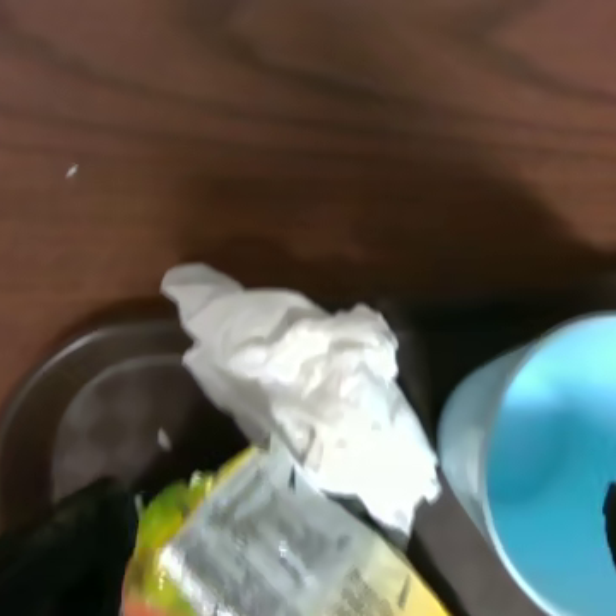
If the light blue cup were pushed to the right in the image, would it end up nearer the photo's centre?
=> No.
Suppose a hand presses on the camera-view right side of the light blue cup and shoves it sideways; will the light blue cup go toward the gripper or away from the gripper?
=> Toward the gripper.
